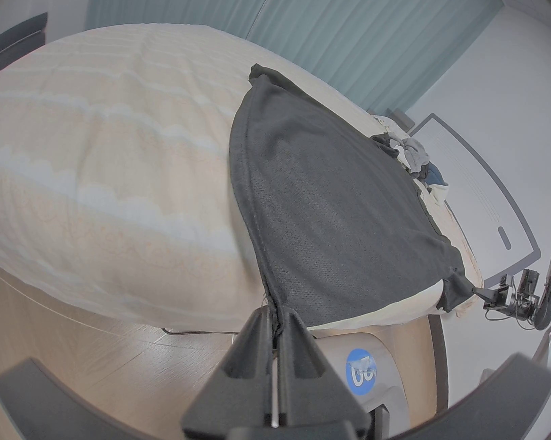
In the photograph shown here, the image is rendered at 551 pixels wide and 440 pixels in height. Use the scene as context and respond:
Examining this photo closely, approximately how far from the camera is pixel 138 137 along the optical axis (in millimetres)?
100

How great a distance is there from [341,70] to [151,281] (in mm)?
1885

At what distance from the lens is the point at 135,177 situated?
0.288 ft

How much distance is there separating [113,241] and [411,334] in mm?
1278

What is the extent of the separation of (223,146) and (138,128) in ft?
0.233

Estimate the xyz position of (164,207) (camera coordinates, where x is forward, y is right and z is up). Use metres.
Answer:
(0.092, -0.065, 0.008)

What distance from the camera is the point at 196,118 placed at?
142 mm

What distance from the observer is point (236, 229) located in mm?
110

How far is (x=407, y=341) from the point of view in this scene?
27.44 inches

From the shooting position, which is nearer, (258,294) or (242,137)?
(258,294)

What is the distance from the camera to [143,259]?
8.2 centimetres

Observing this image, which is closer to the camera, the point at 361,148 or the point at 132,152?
the point at 132,152

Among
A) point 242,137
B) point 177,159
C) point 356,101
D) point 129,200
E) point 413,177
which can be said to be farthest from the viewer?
point 356,101

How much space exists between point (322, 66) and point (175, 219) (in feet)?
5.858

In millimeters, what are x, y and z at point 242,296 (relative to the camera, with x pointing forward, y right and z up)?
(111, -22, -52)

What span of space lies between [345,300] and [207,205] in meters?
0.123

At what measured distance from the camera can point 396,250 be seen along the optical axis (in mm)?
196

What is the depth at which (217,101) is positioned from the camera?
17.7 cm

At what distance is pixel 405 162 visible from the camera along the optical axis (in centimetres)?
57.1

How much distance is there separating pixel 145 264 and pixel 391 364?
52.3 cm

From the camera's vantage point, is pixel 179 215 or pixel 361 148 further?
pixel 361 148

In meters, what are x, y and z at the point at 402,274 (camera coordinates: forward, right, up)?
(0.182, 0.155, -0.066)

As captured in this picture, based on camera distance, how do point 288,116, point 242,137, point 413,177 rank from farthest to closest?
1. point 413,177
2. point 288,116
3. point 242,137
